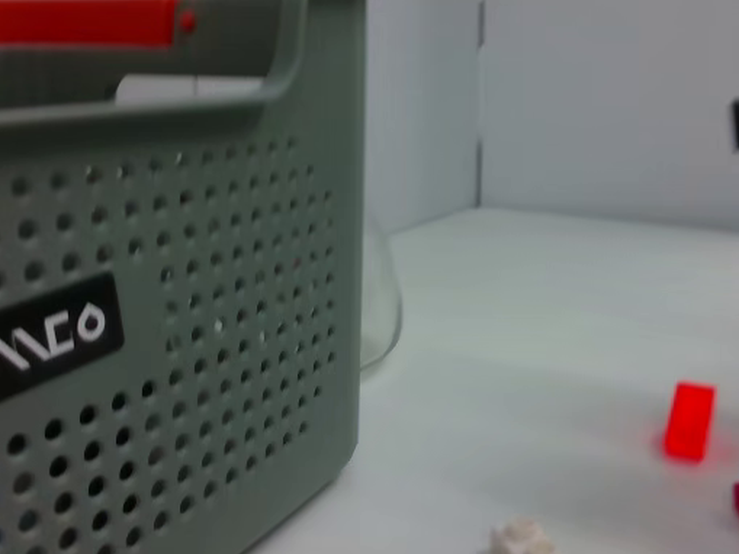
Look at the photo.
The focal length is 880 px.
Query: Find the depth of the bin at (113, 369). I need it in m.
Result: approx. 0.231m
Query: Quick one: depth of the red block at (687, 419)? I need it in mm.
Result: approx. 377mm
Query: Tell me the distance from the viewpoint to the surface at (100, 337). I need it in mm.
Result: approx. 226mm
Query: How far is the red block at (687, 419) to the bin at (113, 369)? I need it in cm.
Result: approx. 25.1cm
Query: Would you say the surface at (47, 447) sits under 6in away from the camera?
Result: nope
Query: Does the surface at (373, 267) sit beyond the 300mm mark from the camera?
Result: yep
